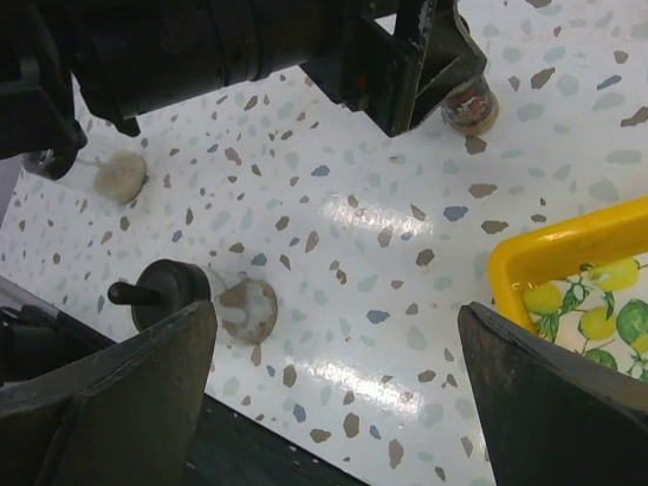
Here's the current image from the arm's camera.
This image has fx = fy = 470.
the spot at (x=60, y=104) depth from viewpoint	18.4 centimetres
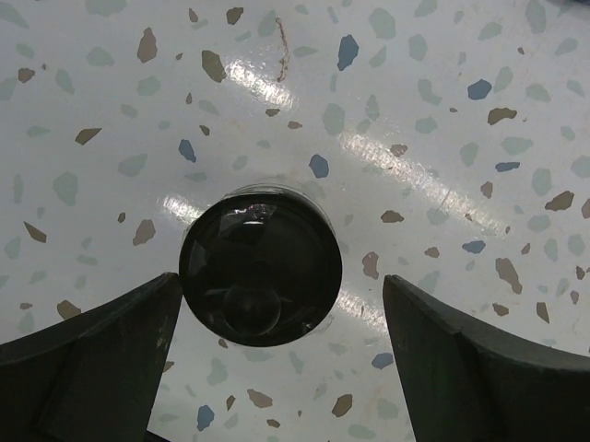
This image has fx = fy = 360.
the spot at (x=269, y=359) depth from viewpoint	25.8 centimetres
